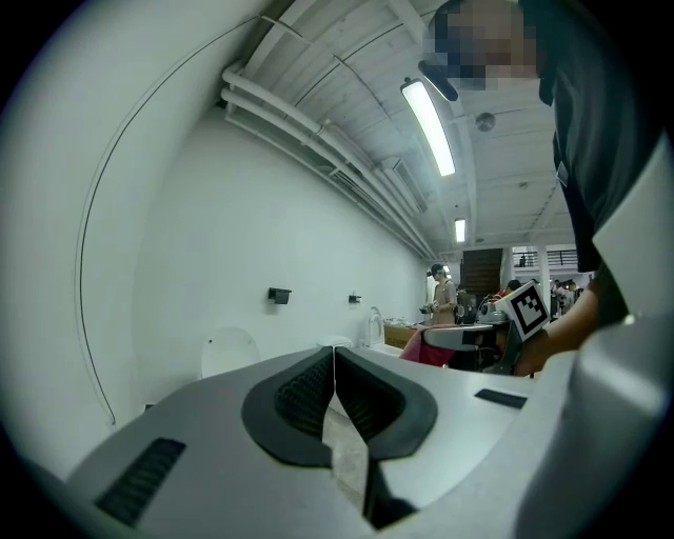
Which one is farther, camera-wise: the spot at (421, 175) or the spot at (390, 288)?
The spot at (390, 288).
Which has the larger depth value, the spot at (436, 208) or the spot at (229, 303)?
The spot at (436, 208).
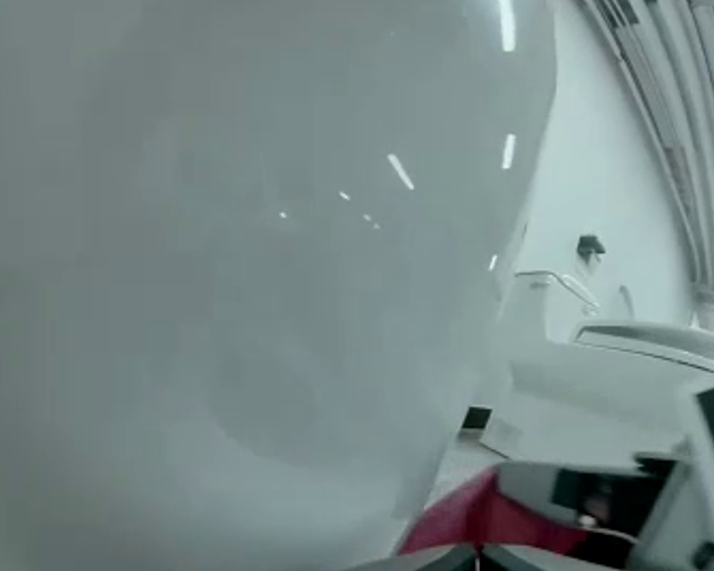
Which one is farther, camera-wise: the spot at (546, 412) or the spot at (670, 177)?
The spot at (670, 177).
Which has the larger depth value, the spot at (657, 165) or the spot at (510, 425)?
The spot at (657, 165).
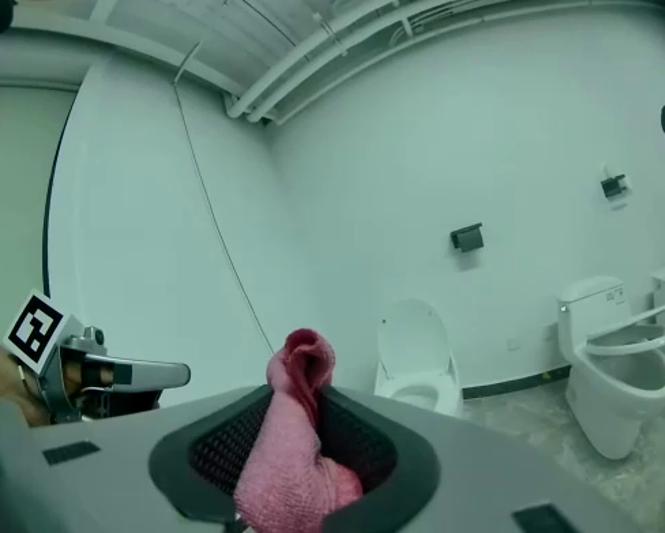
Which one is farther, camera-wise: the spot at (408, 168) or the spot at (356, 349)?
The spot at (356, 349).
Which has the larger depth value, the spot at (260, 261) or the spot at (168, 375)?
The spot at (260, 261).
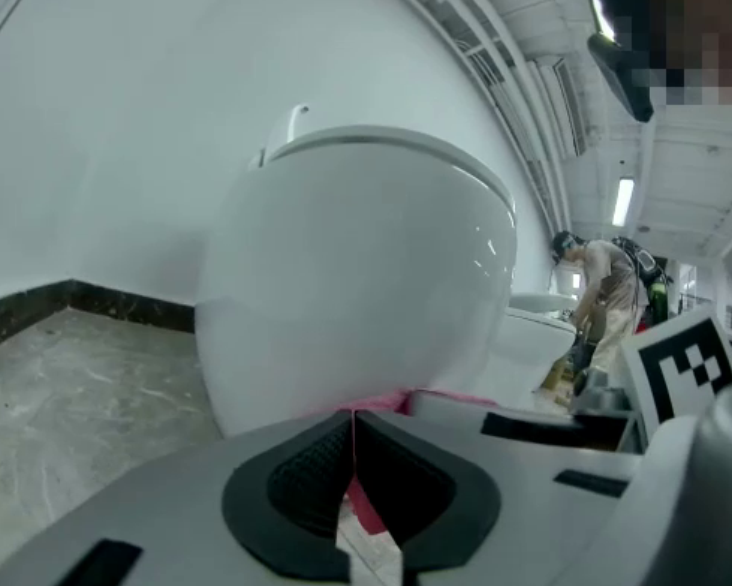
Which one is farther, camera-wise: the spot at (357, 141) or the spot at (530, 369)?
The spot at (530, 369).
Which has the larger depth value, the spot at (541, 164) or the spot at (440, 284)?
The spot at (541, 164).
